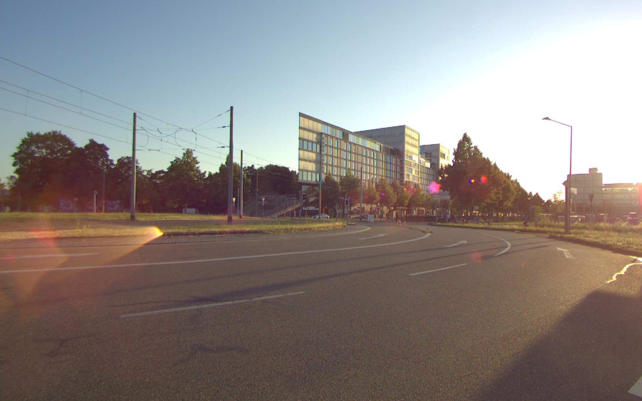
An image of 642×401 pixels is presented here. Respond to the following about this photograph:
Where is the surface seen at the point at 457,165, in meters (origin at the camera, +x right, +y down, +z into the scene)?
(22.55, -5.51, 58.57)

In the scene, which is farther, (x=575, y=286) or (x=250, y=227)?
(x=250, y=227)

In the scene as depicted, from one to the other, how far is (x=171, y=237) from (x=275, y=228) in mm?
6011

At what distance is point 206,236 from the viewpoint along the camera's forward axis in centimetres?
1384

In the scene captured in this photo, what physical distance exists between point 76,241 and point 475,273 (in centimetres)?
1204

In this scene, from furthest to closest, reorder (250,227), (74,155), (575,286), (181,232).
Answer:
1. (74,155)
2. (250,227)
3. (181,232)
4. (575,286)

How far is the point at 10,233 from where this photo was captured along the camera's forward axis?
43.3 feet

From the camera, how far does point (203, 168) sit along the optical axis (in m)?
73.5

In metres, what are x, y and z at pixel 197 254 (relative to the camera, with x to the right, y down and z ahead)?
(-3.39, 1.42, 9.68)

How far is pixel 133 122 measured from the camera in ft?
96.0

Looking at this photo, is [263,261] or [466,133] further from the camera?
[466,133]

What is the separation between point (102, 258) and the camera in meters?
8.73

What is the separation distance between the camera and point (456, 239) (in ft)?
55.1

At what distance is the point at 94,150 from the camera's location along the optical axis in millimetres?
75244

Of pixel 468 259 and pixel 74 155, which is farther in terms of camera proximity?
pixel 74 155

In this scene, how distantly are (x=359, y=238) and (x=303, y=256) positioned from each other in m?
6.42

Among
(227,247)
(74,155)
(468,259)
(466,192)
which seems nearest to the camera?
(468,259)

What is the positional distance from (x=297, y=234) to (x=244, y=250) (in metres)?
6.27

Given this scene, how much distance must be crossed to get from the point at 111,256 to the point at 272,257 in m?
4.06

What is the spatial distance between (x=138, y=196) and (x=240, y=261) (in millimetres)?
69695

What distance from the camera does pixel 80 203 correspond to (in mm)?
76717

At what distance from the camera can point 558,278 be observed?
26.0 feet

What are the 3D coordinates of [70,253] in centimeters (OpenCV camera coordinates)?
(-653, 135, 918)
